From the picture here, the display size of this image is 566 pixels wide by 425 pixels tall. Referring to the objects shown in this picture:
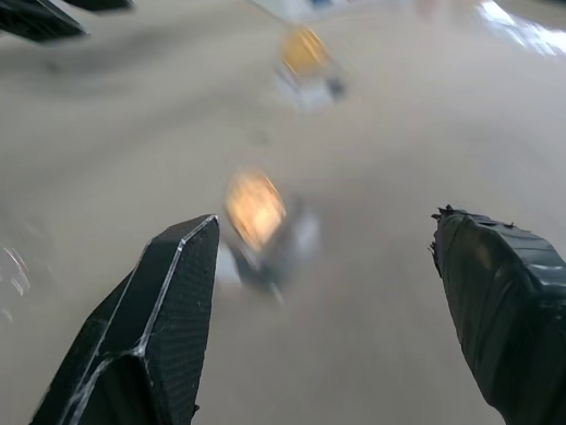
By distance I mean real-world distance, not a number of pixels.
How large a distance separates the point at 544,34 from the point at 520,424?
28.4cm

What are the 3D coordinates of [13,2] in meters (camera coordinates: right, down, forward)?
(-0.159, -0.124, 0.248)

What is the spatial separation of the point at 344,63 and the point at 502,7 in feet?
0.449

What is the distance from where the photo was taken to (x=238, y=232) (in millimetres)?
177

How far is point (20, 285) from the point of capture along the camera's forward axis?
0.592 feet

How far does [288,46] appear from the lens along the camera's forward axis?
0.240m

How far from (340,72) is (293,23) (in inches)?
3.53

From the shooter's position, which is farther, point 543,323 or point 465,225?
point 465,225

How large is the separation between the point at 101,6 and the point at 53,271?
8.13 inches

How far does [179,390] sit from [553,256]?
0.066 metres

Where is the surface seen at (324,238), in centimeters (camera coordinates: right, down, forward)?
(1.6, 1.0, 17.1)

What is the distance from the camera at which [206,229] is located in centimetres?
9.4

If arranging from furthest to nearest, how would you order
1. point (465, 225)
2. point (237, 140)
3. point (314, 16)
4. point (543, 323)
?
point (314, 16)
point (237, 140)
point (465, 225)
point (543, 323)

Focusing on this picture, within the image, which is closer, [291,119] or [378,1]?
[291,119]

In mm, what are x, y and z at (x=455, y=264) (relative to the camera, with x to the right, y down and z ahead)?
(36, 11, 91)

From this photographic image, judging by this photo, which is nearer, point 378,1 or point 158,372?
point 158,372

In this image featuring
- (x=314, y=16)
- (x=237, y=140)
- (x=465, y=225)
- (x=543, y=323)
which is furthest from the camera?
(x=314, y=16)

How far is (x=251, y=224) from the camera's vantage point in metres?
0.164

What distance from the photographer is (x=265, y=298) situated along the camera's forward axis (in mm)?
154

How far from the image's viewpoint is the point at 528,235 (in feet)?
0.255

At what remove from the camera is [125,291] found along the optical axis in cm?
6.9

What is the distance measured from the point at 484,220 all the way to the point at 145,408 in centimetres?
7.0

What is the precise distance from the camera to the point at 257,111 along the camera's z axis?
0.828 ft
